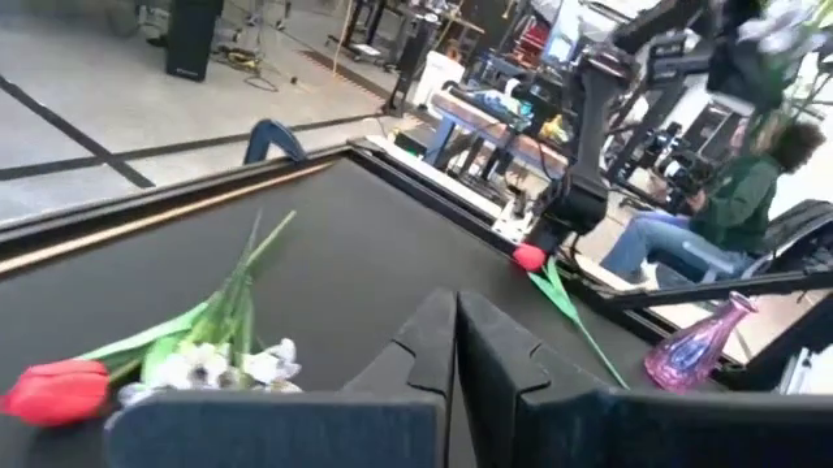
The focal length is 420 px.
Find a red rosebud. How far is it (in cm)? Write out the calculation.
Position in the image: (59, 389)
Opposite edges: (55, 362), (55, 425)
Apparent size = 425 - 362 = 63 px
Physical size ≈ 3.4 cm
Depth = focal length × physical size / apparent size = 420 × 3.4 / 63 = 22.7 cm
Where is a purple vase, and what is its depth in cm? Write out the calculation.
Position in the image: (698, 343)
Opposite edges: (653, 381), (756, 309)
Apparent size = √((756 - 653)² + (381 - 309)²) = 126 px
Physical size ≈ 15.1 cm
Depth = focal length × physical size / apparent size = 420 × 15.1 / 126 = 50.3 cm
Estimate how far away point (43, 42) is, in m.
2.540
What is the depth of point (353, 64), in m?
5.253
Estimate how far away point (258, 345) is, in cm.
34.6
